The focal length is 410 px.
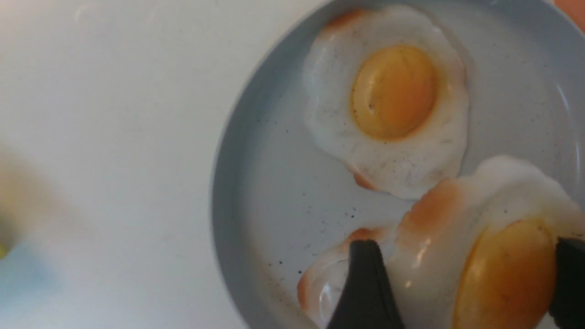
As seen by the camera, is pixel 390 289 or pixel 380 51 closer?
pixel 390 289

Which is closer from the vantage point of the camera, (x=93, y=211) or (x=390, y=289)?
(x=390, y=289)

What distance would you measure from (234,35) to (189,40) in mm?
17

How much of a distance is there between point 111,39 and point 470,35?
14.3 centimetres

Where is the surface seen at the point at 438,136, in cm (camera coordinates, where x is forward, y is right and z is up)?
(17.3, 5.7, 1.5)

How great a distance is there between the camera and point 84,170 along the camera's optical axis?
6.32 inches

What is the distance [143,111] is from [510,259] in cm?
13.4

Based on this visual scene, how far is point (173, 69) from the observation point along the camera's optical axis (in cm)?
16.0

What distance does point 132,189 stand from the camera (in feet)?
0.543

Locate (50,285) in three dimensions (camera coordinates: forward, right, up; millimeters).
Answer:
(167, -101, -46)

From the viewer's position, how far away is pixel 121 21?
153 millimetres

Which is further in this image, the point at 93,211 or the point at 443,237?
the point at 93,211

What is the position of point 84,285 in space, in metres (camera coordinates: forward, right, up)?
(0.169, -0.088, -0.046)

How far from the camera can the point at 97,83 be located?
0.510ft

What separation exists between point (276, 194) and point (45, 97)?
0.307 ft

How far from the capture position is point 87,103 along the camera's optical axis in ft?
0.513

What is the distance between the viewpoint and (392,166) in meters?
0.174

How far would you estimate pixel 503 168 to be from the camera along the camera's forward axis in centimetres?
10.0

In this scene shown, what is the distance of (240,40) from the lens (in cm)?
16.2

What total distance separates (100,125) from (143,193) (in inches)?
1.19
